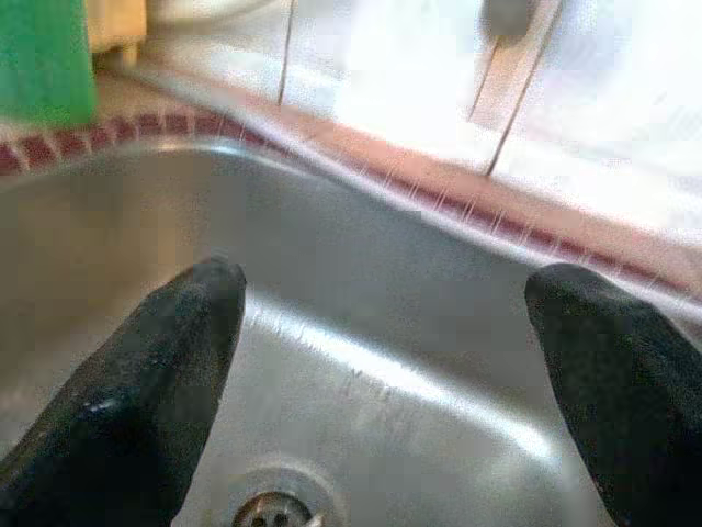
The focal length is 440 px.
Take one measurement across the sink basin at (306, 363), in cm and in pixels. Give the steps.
Real span ~ 21.9 cm
Edges: (306, 170), (306, 505)
Span in pixels = 505 - 170 = 335 px
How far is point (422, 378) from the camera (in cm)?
34.2
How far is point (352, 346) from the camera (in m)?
0.356
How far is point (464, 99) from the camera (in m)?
0.328
